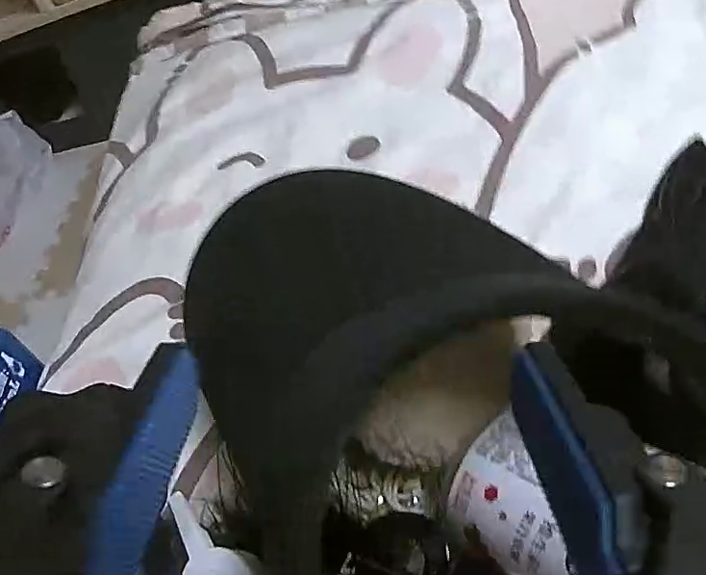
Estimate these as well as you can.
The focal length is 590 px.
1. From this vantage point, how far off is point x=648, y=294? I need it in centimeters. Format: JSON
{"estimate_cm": 19.3}
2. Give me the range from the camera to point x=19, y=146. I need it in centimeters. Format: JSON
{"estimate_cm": 79.5}
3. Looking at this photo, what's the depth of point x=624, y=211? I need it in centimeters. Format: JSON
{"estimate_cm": 32.1}
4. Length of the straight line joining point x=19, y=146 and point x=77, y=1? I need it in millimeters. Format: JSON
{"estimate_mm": 251}
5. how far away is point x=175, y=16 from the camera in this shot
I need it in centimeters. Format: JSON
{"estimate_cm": 50.7}
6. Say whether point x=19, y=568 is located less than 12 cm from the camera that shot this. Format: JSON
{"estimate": true}
